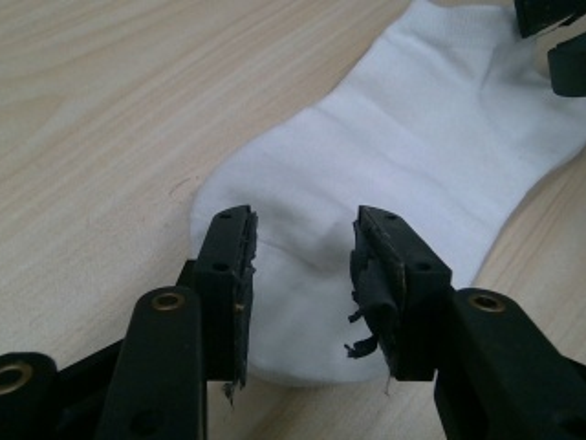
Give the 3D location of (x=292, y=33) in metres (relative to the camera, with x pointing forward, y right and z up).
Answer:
(0.181, -0.001, 0.085)

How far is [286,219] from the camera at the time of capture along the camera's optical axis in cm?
10.7

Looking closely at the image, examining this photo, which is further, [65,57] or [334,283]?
[65,57]

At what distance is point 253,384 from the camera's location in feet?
0.372

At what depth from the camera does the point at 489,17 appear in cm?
18.6

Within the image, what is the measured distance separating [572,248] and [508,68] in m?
0.084

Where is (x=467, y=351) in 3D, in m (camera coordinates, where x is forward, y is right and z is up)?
(0.062, 0.027, -0.020)

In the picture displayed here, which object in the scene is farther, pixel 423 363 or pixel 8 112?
pixel 8 112

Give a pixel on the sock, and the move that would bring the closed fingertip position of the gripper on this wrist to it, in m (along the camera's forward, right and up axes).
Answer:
(423,156), offset (0.042, 0.047, 0.032)

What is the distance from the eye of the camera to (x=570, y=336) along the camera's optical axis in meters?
0.138

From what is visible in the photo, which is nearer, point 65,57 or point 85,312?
point 85,312

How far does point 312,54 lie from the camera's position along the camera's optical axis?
17.7 centimetres

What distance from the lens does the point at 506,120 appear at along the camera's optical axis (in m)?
0.173

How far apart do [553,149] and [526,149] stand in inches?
0.50

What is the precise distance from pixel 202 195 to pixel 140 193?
0.030m

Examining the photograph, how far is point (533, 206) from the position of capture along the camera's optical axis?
0.160 m

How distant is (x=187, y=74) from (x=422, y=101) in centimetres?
9.8

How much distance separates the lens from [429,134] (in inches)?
6.41
